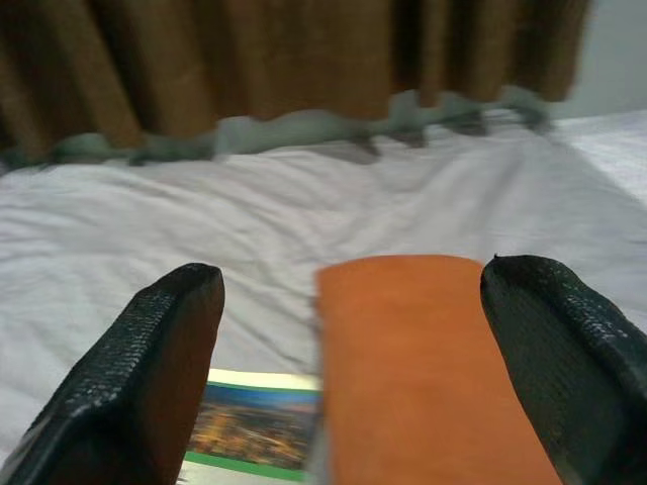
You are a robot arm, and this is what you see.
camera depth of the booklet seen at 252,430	0.41 m
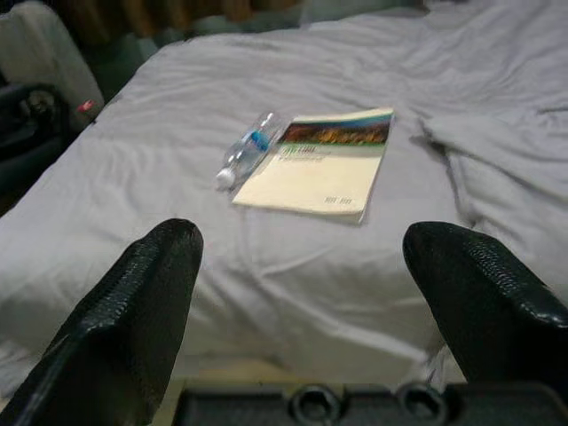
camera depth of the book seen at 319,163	0.57 m
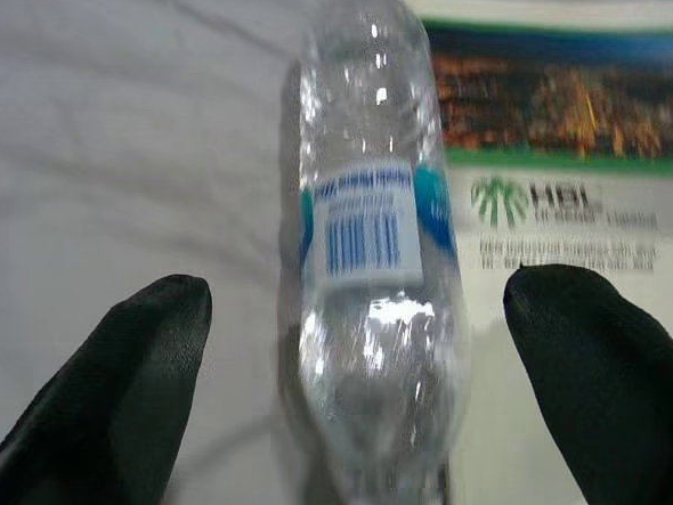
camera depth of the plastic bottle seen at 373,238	0.13 m
